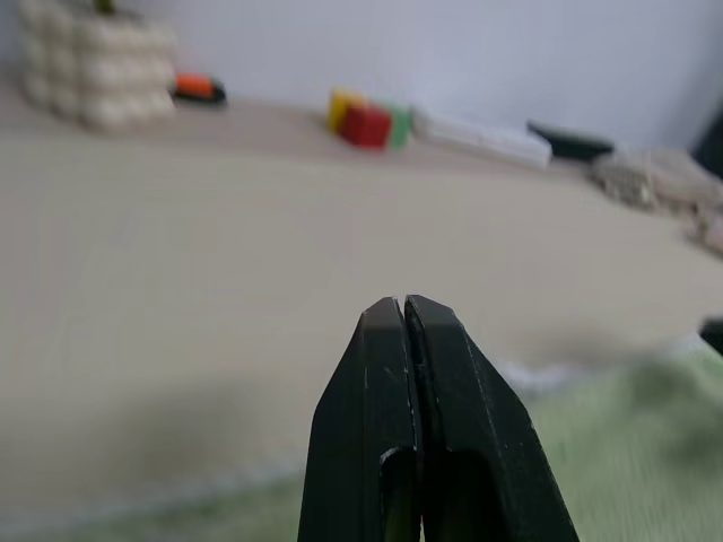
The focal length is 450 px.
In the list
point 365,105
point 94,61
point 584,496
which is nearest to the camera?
point 584,496

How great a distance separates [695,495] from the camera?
6.57 inches

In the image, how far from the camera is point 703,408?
0.217 metres

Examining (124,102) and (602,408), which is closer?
(602,408)

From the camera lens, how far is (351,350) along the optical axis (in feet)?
0.247

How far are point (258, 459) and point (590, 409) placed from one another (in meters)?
0.143

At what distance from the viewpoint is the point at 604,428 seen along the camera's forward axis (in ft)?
0.604

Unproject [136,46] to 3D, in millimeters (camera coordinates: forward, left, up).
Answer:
(350, 178, 181)

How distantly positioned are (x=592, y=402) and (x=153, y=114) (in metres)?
0.402

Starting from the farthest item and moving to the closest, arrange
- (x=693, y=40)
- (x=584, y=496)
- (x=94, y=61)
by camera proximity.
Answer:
(x=693, y=40) → (x=94, y=61) → (x=584, y=496)

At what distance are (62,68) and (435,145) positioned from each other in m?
0.418

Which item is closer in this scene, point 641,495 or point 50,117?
point 641,495

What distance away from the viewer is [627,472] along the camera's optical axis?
16.8cm

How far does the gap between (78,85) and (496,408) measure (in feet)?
1.328

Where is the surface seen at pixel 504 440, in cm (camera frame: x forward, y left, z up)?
(6.0, -2.0, -2.3)

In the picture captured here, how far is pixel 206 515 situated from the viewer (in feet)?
0.394

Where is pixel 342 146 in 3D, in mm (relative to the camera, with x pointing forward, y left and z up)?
(480, 18, 137)

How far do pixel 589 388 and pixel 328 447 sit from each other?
18.2 centimetres

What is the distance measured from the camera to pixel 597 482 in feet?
0.523

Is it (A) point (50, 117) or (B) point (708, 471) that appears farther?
(A) point (50, 117)

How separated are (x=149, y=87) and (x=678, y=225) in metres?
0.621

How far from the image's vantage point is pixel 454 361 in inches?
2.79

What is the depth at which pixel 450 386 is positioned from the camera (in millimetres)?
66
